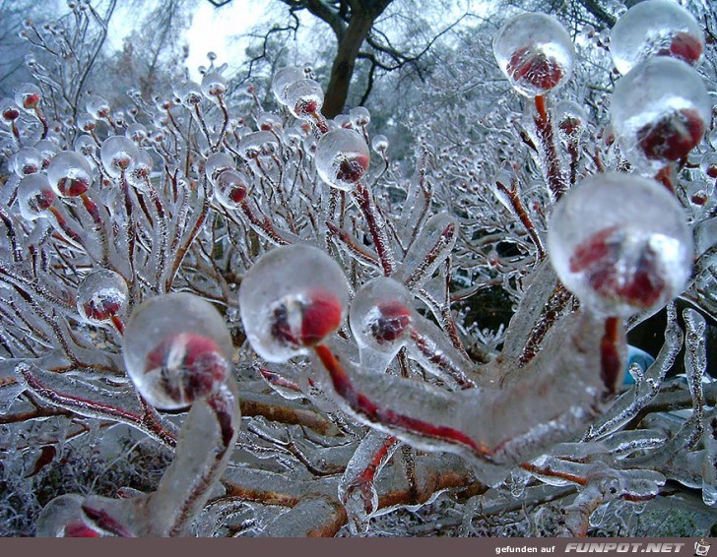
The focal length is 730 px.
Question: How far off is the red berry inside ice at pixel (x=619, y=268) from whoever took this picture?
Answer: Depth: 68 millimeters.

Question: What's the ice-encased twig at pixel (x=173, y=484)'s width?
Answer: Around 7 millimeters, I'd say.

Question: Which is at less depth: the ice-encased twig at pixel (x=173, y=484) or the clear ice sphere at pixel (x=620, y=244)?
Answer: The clear ice sphere is closest.

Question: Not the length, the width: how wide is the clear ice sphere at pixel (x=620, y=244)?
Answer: roughly 14 millimeters

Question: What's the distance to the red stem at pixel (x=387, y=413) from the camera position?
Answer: The depth is 86 millimeters.

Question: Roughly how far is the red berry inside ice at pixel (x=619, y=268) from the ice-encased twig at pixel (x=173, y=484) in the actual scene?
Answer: approx 59 millimeters

